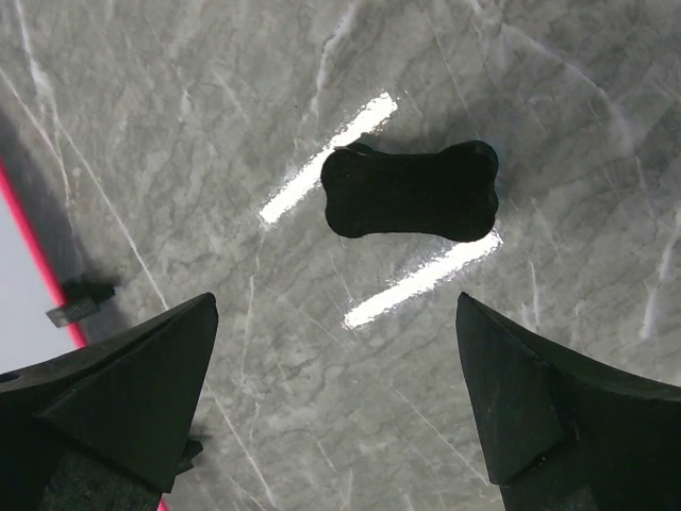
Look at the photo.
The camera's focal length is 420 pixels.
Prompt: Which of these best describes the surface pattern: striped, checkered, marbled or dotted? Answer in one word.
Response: Marbled

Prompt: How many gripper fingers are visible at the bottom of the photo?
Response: Two gripper fingers are visible.

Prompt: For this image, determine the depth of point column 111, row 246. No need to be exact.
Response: Measured from the camera, point column 111, row 246 is 28 cm away.

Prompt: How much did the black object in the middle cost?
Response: Can't tell from the photo.

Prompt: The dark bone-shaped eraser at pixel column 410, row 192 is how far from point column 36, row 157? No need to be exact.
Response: Measured in 3D, the distance from point column 36, row 157 to the dark bone-shaped eraser at pixel column 410, row 192 is 25 cm.

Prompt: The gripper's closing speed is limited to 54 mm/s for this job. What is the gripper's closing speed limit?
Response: 54 mm/s

